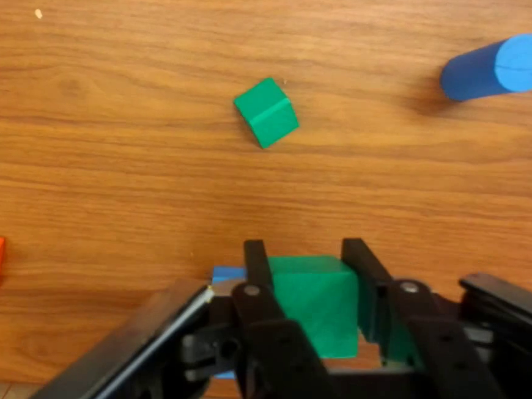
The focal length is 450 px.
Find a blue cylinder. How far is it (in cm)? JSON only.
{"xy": [504, 68], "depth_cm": 24.3}
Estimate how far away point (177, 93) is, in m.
0.306
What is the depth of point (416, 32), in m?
0.298
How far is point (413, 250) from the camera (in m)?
0.328
